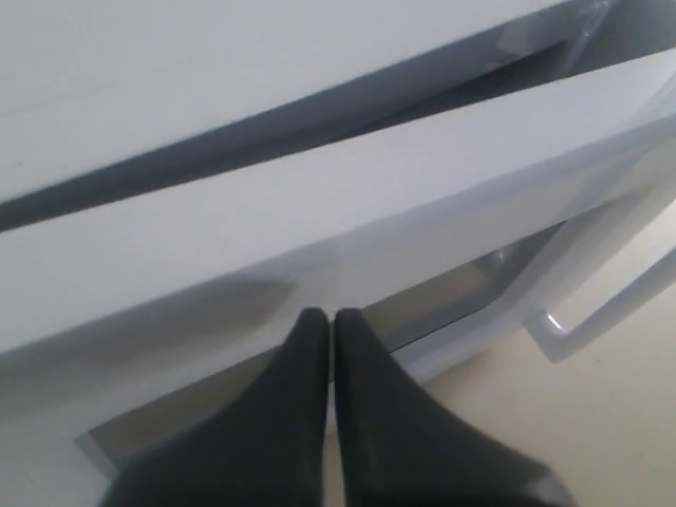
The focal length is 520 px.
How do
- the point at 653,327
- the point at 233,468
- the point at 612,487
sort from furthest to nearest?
the point at 653,327 > the point at 612,487 > the point at 233,468

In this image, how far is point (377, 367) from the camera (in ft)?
0.283

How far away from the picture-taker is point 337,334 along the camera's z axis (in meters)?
0.102

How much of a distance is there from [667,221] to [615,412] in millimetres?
226

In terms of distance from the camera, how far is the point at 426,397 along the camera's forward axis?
7.5 cm

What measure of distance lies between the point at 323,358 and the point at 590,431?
13.98 inches

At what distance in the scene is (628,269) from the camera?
0.469 metres

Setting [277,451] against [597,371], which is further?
[597,371]

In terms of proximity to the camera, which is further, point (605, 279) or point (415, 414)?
point (605, 279)

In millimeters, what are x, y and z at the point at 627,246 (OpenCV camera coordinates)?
(270, 15, 485)

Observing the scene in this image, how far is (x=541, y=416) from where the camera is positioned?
371 mm

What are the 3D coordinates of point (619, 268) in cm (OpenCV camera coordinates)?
(25.3, 3.5, 46.8)

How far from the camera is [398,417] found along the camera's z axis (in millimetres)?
69

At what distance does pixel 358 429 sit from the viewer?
66 millimetres

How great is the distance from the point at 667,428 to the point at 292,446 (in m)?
0.419

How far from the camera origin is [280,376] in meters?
0.084

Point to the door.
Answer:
[317, 210]

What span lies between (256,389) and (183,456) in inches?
0.75
